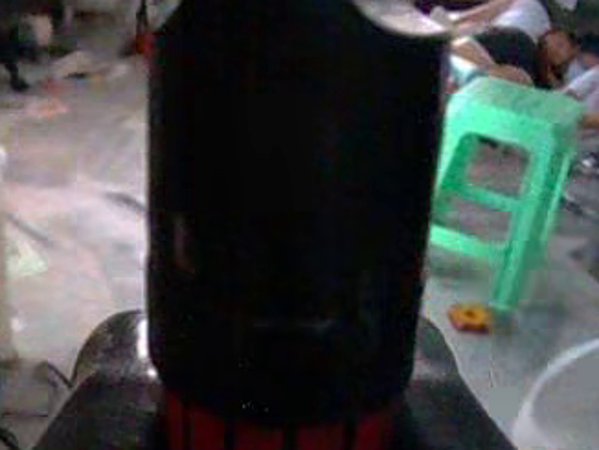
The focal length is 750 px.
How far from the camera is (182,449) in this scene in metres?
0.062

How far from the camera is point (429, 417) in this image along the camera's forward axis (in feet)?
0.220

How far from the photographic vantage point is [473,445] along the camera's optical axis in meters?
0.064

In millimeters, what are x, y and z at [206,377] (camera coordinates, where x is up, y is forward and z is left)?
(-12, 58, 7)

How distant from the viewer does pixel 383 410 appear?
0.062 metres

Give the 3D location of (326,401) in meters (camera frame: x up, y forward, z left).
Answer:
(-0.014, 0.058, -0.002)

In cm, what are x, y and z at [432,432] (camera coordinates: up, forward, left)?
(-1.8, 6.6, -1.1)

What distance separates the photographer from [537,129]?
1552 millimetres

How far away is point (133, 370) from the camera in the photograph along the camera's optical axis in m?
0.071

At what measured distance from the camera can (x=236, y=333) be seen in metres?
0.056

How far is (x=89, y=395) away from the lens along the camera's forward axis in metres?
0.068

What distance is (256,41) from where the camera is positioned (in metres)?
0.063
